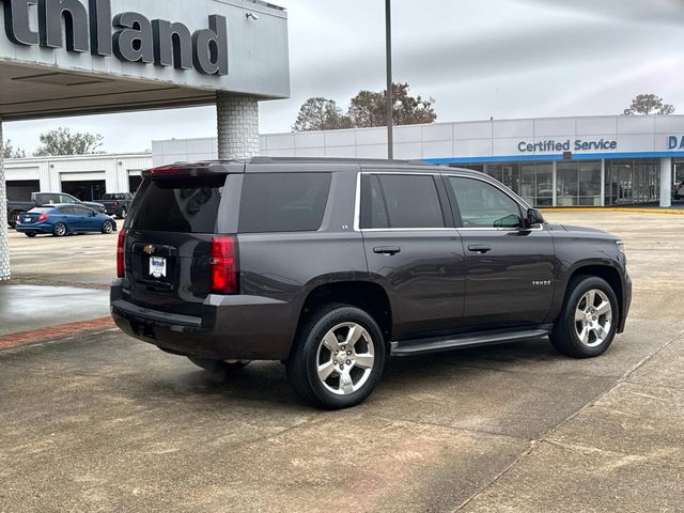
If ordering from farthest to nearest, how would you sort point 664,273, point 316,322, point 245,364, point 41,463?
point 664,273 → point 245,364 → point 316,322 → point 41,463

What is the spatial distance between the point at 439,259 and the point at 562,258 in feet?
4.76

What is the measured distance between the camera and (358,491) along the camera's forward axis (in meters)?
4.14

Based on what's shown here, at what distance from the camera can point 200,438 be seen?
503cm

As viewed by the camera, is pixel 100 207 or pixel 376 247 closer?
pixel 376 247

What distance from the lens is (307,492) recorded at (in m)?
4.13

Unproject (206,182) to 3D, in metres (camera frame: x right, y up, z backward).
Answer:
(-0.99, 0.55, -5.57)

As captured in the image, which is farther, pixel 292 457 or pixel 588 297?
pixel 588 297

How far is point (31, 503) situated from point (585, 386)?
424 centimetres

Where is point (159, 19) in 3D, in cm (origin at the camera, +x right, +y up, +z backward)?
(-250, 324, -1040)

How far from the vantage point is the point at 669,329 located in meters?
8.55

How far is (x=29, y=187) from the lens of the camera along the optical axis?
69062 millimetres

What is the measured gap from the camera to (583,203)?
47.2 meters

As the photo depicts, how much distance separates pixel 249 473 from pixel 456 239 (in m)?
2.84

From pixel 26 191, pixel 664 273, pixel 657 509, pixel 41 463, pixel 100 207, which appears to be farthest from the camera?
pixel 26 191

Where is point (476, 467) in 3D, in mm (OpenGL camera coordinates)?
(784, -1233, -4434)

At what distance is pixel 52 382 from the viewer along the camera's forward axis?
6.61 meters

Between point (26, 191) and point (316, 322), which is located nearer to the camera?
point (316, 322)

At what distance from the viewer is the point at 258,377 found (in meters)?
6.73

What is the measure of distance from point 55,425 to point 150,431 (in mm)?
728

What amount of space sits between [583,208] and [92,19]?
40.5m

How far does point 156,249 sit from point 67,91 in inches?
300

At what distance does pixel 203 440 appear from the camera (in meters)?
4.98
